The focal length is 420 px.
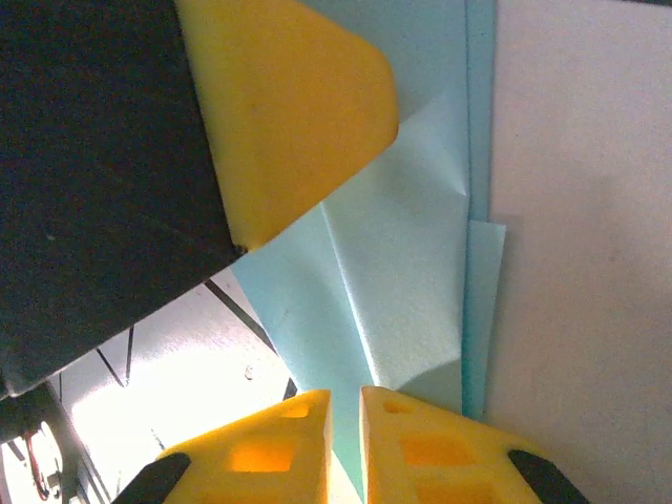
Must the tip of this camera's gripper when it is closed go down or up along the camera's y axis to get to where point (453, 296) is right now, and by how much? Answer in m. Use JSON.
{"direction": "up", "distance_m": 0.026}

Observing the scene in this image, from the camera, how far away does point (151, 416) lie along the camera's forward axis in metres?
0.195

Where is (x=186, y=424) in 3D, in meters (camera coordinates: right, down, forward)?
(-0.062, 0.070, 0.172)

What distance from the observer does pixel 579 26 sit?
62 millimetres

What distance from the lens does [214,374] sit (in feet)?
0.493

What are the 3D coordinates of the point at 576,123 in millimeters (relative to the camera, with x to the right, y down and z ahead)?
(38, -21, 64)

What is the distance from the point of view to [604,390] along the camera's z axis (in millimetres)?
68

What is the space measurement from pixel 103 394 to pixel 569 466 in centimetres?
24.6

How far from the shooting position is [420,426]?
7.1 cm

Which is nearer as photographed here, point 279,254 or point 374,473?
point 374,473

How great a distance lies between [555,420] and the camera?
0.240ft

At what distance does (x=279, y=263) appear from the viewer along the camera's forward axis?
4.57 inches

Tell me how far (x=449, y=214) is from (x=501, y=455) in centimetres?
4.2

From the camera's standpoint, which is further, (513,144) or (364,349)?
(364,349)

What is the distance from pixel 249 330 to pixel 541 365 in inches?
3.40

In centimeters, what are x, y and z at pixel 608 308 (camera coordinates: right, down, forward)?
(4.3, 0.8, 6.5)

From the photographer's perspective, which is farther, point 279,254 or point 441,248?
point 279,254

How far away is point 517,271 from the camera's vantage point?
7.4cm

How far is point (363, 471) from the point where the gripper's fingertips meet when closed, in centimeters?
2.0

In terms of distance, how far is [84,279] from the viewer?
5.0 cm

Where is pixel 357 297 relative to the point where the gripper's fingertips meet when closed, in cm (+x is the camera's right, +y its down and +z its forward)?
(0.3, -2.5, 0.6)

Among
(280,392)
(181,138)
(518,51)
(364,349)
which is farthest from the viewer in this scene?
(280,392)

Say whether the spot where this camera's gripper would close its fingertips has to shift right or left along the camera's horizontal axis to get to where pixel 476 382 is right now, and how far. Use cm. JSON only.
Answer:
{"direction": "right", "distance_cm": 2.6}

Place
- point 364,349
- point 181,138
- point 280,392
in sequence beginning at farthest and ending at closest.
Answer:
point 280,392 → point 364,349 → point 181,138

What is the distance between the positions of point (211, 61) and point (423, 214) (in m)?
0.051

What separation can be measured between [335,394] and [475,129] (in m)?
0.073
